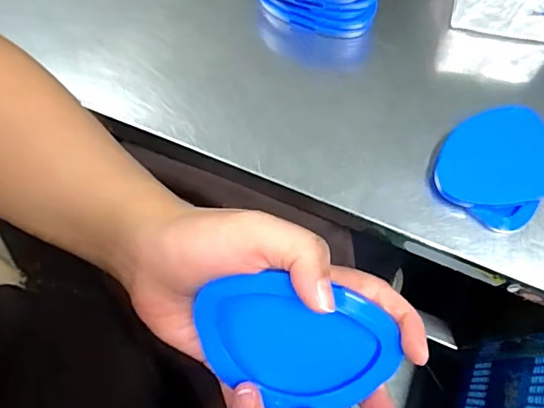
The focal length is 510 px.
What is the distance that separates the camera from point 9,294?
12.42 inches

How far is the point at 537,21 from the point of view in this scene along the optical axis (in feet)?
1.244

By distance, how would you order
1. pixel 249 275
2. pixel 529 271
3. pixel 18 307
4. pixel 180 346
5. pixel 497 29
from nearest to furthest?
pixel 249 275, pixel 180 346, pixel 18 307, pixel 529 271, pixel 497 29

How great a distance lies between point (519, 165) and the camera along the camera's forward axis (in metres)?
0.354

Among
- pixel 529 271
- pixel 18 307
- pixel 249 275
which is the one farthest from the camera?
pixel 529 271

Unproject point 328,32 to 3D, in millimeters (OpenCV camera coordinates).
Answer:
(47, -136, 416)

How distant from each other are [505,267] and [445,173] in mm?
81

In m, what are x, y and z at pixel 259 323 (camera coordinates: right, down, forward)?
(-0.005, 0.057, 0.241)

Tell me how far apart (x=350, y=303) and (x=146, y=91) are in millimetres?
260

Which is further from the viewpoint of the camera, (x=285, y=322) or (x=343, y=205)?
(x=343, y=205)

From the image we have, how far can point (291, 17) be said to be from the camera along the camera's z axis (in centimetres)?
41.6

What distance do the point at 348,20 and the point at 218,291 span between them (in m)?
0.261

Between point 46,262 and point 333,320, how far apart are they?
202 millimetres

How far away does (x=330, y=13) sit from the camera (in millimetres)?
398

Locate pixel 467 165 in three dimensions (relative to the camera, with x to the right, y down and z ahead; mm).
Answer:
(146, -29, 368)

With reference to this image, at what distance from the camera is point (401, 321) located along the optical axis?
0.228m

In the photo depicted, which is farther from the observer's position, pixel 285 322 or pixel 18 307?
pixel 18 307

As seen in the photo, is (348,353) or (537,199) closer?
(348,353)

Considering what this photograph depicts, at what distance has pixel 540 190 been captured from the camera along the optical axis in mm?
344

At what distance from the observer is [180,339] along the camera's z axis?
0.838 ft

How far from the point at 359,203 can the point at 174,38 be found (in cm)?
20.1

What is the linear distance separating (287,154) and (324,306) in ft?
0.621

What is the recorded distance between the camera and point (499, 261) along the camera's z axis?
34.8 cm
